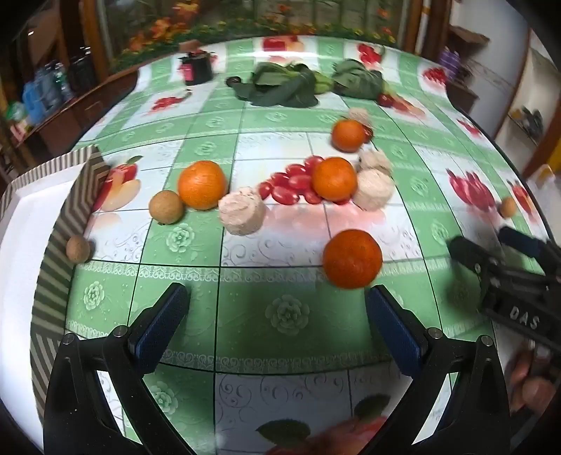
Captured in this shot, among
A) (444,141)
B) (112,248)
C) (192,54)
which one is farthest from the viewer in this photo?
(192,54)

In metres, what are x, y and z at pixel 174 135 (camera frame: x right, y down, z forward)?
(-0.116, -0.105, 0.207)

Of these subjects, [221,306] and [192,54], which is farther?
[192,54]

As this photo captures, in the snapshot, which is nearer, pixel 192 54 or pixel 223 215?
pixel 223 215

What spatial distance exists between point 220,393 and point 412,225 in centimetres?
16.8

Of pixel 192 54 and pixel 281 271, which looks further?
pixel 192 54

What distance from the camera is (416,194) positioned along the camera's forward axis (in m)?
0.160

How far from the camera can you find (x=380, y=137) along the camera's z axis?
0.206m

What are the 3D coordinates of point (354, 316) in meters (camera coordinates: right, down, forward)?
(0.043, 0.049, 0.108)

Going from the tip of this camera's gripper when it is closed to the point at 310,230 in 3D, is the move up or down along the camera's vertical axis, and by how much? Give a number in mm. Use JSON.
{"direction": "up", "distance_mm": 34}

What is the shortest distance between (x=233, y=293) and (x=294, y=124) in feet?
0.600

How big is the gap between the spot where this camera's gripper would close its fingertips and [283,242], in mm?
27

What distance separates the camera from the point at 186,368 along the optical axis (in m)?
0.090

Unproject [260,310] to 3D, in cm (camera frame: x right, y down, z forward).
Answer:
(-0.9, 4.4, 11.1)

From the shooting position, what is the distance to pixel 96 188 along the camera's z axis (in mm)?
152

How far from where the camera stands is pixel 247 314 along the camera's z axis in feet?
0.360

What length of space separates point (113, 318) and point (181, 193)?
96mm

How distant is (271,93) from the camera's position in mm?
237

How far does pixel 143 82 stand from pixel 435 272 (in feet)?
2.080

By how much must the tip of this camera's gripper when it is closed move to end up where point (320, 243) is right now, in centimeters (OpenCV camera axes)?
(2.7, -2.6, 0.3)

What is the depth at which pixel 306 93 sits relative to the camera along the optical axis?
25.2 cm

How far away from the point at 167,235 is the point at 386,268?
148mm

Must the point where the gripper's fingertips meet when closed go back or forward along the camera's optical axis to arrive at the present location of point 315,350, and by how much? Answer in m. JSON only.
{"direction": "back", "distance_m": 0.032}

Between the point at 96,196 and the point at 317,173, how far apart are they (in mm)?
203

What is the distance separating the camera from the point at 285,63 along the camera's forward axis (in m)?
0.356

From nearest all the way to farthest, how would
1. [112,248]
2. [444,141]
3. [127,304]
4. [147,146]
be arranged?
[127,304] → [112,248] → [147,146] → [444,141]

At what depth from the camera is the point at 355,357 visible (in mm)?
95
